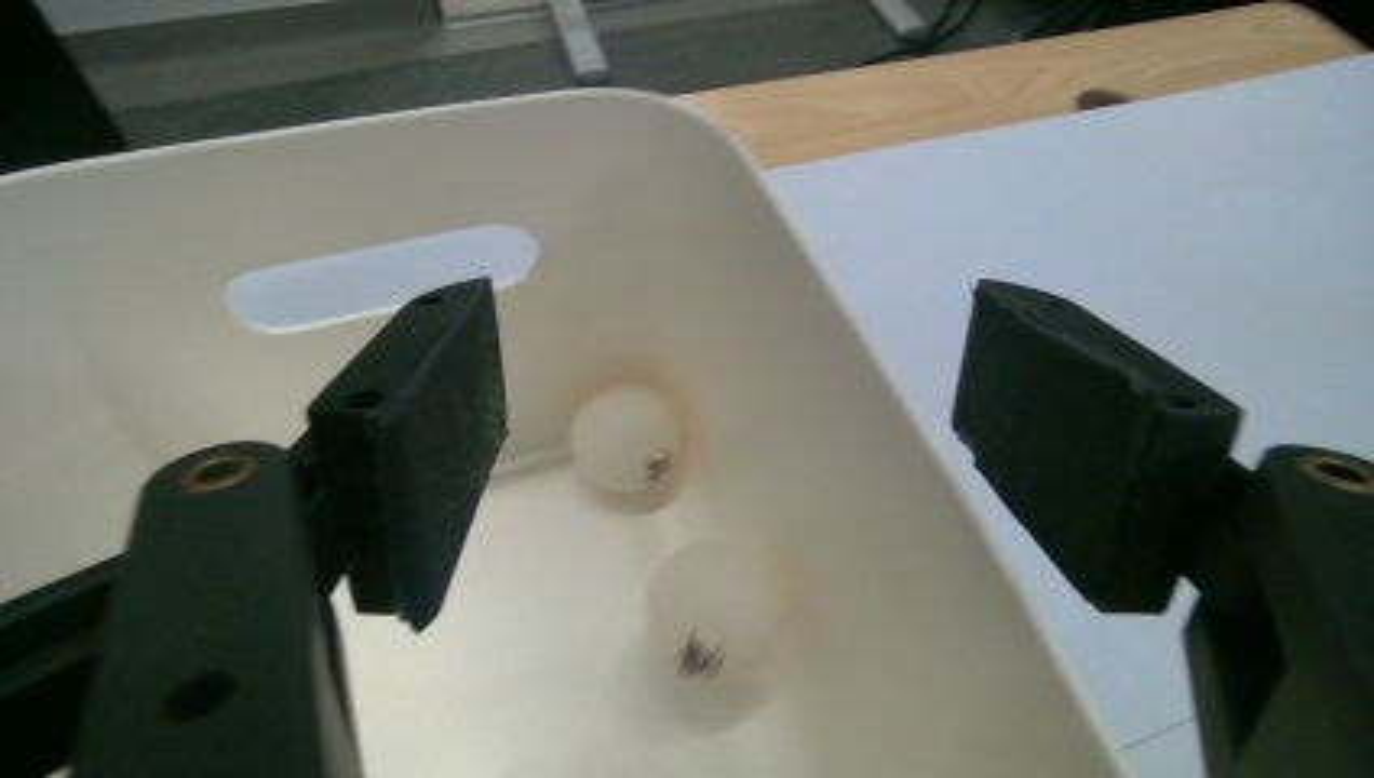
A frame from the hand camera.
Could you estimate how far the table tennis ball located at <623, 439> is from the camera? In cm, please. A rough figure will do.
28

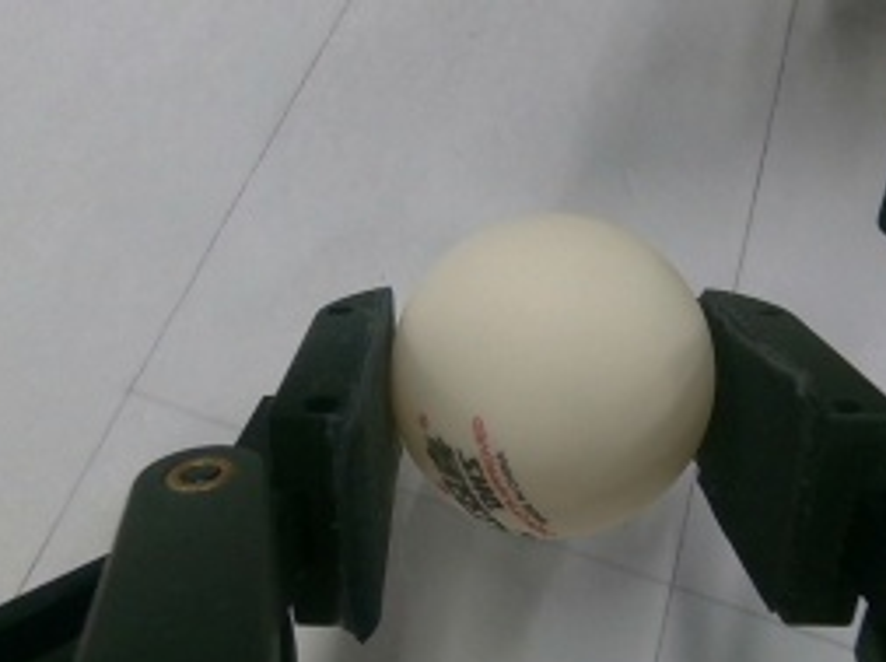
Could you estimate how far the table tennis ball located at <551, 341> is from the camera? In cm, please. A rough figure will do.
7

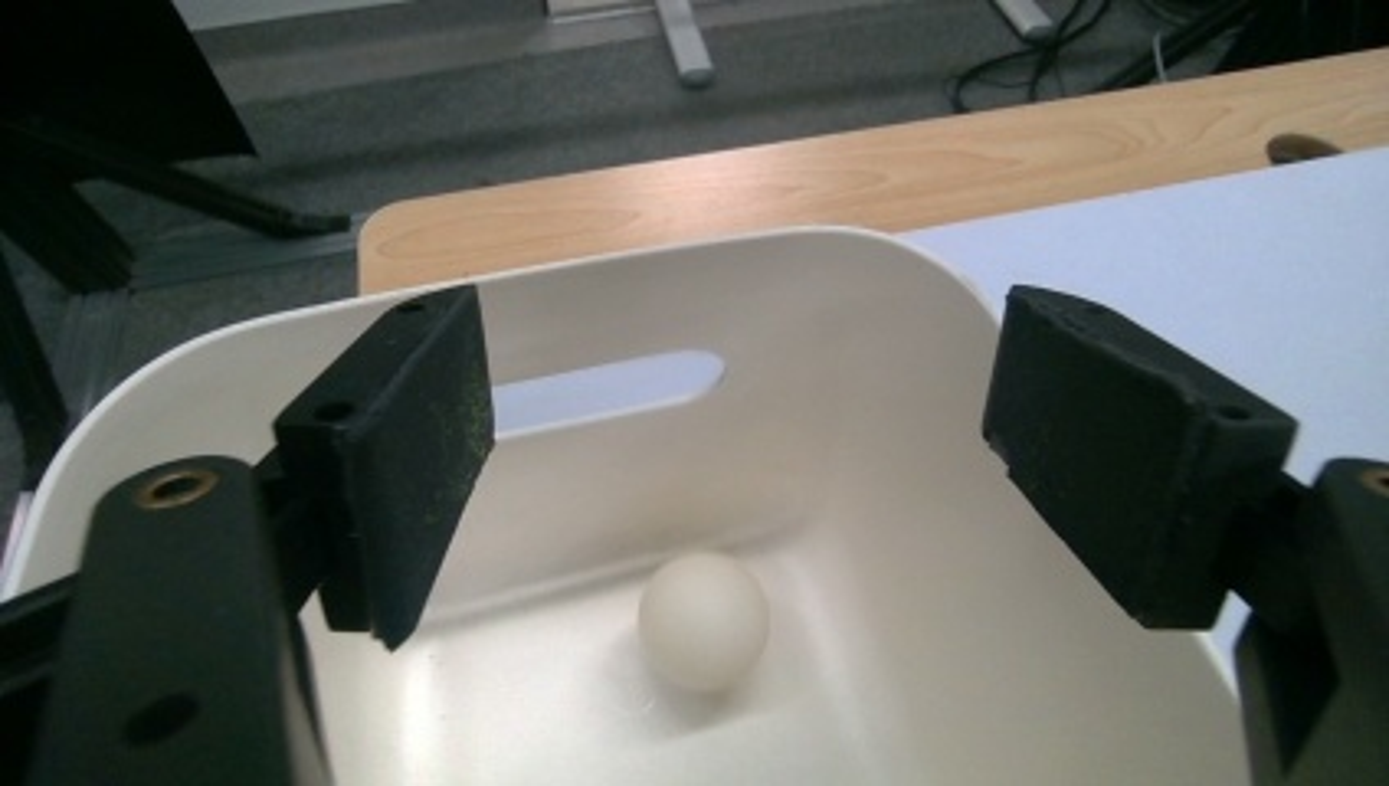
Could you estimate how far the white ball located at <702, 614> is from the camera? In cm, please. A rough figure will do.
23

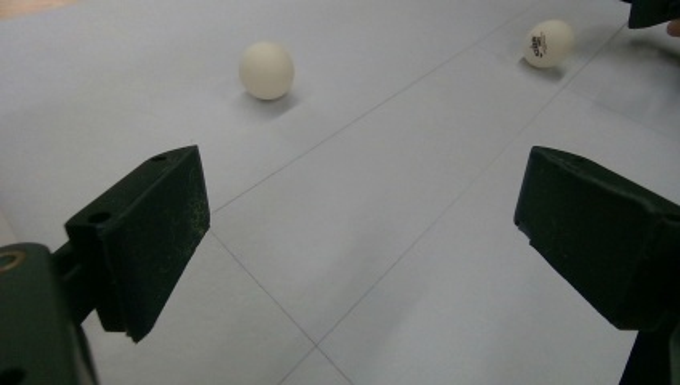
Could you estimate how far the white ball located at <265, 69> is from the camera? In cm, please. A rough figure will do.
24

